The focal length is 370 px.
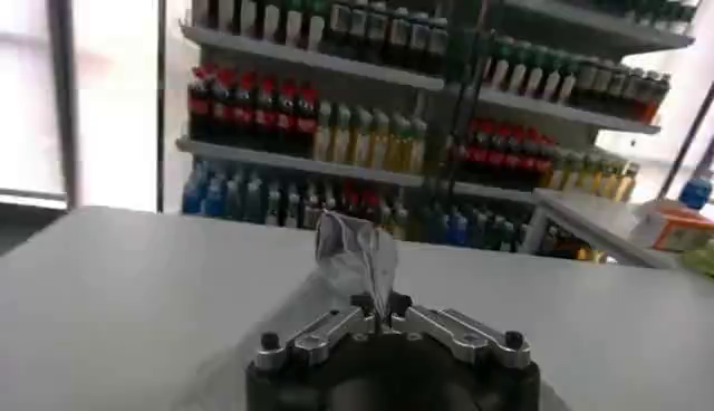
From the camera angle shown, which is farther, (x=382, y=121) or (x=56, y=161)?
(x=56, y=161)

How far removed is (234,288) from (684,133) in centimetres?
264.7

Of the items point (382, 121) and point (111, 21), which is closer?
point (382, 121)

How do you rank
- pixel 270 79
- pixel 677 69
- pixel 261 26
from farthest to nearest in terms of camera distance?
pixel 677 69 > pixel 270 79 > pixel 261 26

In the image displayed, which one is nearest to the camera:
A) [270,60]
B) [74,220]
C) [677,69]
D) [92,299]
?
[92,299]

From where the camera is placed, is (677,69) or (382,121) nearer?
(382,121)

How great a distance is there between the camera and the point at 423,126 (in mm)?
1370

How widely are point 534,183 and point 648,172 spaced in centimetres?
101.5

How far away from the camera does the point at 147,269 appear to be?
44.1cm

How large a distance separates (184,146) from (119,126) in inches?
31.59

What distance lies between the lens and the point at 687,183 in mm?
1081

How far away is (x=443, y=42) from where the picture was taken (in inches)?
51.66

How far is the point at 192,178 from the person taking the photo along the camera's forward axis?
53.35 inches

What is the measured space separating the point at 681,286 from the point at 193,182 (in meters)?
1.394

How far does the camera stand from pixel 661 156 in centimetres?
207.7

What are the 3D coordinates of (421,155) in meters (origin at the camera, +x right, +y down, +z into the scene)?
(0.238, -0.206, 1.396)

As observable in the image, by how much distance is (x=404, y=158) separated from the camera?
139.3cm

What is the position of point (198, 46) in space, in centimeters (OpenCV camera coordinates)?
(-63.7, -65.1, 145.4)

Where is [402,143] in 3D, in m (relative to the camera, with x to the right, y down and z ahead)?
(0.164, -0.249, 1.374)

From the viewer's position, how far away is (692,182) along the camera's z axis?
1.070 m

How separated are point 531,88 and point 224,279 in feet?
4.537

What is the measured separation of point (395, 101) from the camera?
5.438 ft

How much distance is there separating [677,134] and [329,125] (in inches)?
80.44
